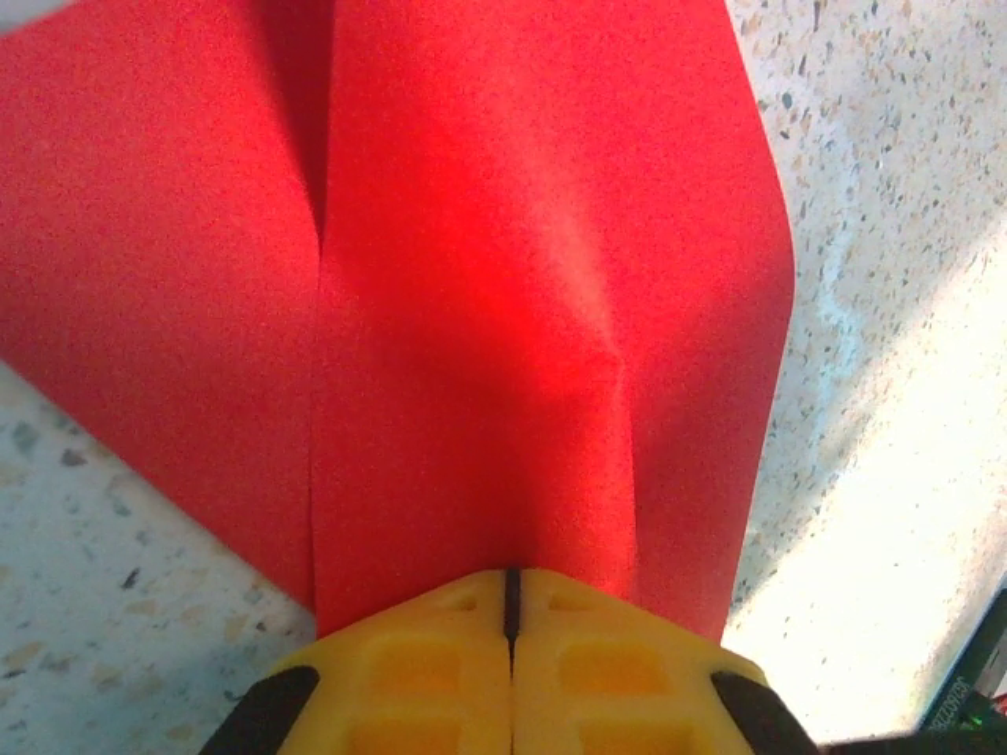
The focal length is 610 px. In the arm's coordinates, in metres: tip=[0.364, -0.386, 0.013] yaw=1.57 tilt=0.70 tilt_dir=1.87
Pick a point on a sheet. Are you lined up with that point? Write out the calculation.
Sheet: at (520, 315)
Going straight down, the gripper lands at: (504, 595)
Offset right in the picture ≈ -0.001 m
Offset up in the picture ≈ 0.045 m
Picture right, in the arm's axes = (cos(yaw), sin(yaw)) = (cos(1.57), sin(1.57)) = (0.001, 1.000)
Picture up, in the arm's axes = (-sin(yaw), cos(yaw)) = (-1.000, 0.001)
Move = offset right · picture right + offset up · picture up = -0.001 · (0.001, 1.000) + 0.045 · (-1.000, 0.001) = (-0.045, -0.001) m
New position = tip + move = (0.364, -0.386) + (-0.045, -0.001) = (0.319, -0.387) m
Distance to move = √((-0.045)² + (-0.001)²) = 0.045 m
Lined up (within 0.02 m)? 0.045 ≥ 0.02, so no
